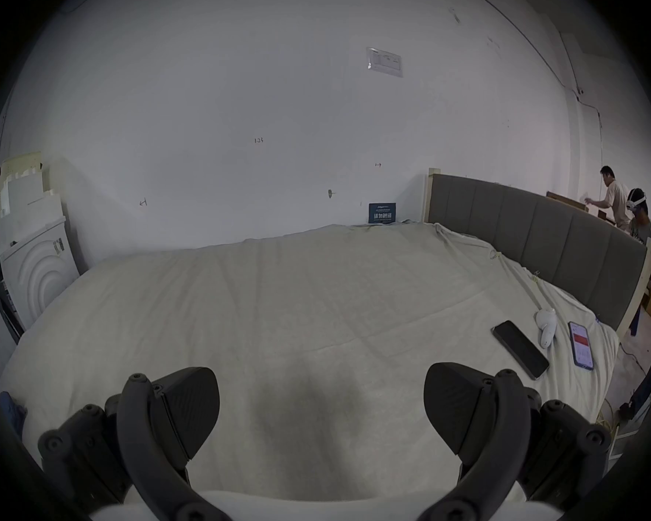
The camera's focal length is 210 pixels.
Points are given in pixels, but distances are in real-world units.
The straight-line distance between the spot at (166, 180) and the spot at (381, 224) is 1.136 metres.
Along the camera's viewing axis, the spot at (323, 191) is 1.037 metres out.
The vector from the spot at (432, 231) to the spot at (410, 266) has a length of 0.431 metres.
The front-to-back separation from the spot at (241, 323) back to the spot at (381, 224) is 0.678 metres.
